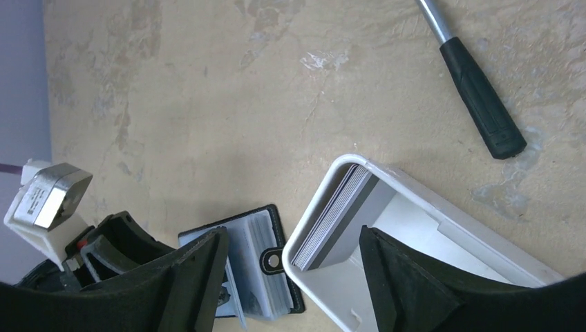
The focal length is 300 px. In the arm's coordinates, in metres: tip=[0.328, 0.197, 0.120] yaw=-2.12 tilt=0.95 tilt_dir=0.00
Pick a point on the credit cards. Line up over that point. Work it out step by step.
Credit cards: at (335, 211)
Going straight down, the gripper lands at: (353, 225)
Gap right in the picture: about -0.005 m
Gap up in the picture: about 0.011 m
Picture right, in the arm's axes = (cos(yaw), sin(yaw)) = (cos(-2.12), sin(-2.12)) = (-0.522, -0.853)
Picture up, in the arm's axes = (-sin(yaw), cos(yaw)) = (0.853, -0.522)
Move = gap right * picture right + gap up * picture up = -0.005 * (-0.522, -0.853) + 0.011 * (0.853, -0.522) = (0.012, -0.001) m
Goal = tip + move = (0.328, 0.197) + (0.012, -0.001) = (0.340, 0.196) m
Length of the move = sqrt(0.012^2 + (-0.001)^2) = 0.012 m
Lined up already (within 0.02 m)? 0.012 < 0.02, so yes
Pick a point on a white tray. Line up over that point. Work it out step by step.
White tray: at (414, 194)
Going straight down, the gripper lands at: (353, 225)
Gap right in the picture: about 0.046 m
Gap up in the picture: about 0.023 m
Picture right, in the arm's axes = (cos(yaw), sin(yaw)) = (cos(-2.12), sin(-2.12)) = (-0.522, -0.853)
Picture up, in the arm's axes = (-sin(yaw), cos(yaw)) = (0.853, -0.522)
Move = gap right * picture right + gap up * picture up = 0.046 * (-0.522, -0.853) + 0.023 * (0.853, -0.522) = (-0.004, -0.051) m
Goal = tip + move = (0.328, 0.197) + (-0.004, -0.051) = (0.324, 0.146) m
Length of the move = sqrt((-0.004)^2 + (-0.051)^2) = 0.051 m
Lined up already (within 0.02 m)? 0.051 >= 0.02, so no
